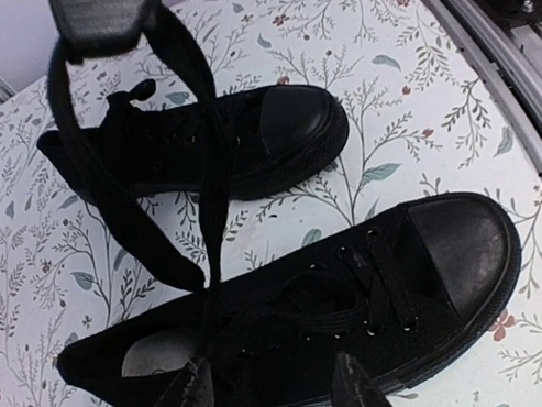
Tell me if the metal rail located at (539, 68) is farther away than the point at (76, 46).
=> yes
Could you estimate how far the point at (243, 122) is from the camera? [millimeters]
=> approx. 241 mm
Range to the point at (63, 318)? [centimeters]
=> approx. 27.5 cm
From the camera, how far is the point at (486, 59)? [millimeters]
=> approx. 266 mm
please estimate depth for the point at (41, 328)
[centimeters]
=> approx. 27.9 cm
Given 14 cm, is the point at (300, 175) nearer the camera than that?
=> no
